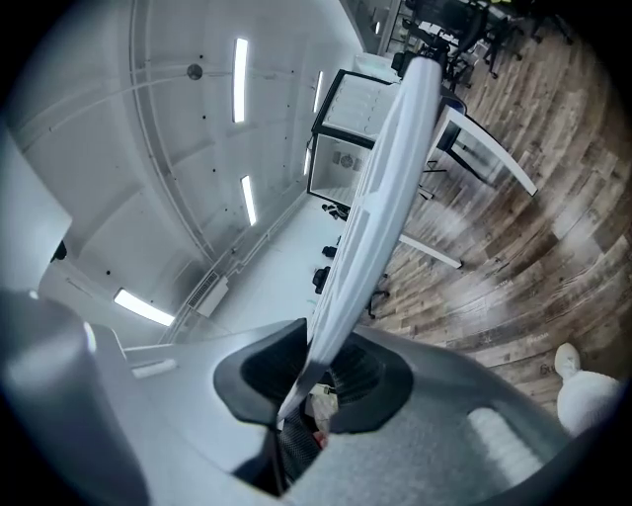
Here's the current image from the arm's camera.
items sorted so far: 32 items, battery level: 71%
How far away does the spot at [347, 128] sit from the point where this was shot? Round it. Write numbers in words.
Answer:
fifty-three centimetres
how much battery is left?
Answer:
71%
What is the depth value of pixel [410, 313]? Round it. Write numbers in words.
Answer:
one hundred sixteen centimetres
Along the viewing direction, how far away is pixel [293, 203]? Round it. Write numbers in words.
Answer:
four hundred fifty-one centimetres
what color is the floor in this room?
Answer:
brown with some grey
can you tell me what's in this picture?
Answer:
a wide fisheye view of a gripper with dark pads around a long pale object, in a bright room with a wood-look floor, chairs and strip lights on the ceiling.
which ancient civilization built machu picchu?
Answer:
the inca
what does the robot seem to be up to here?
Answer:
it seems to be holding or moving a long white object with its gripper.
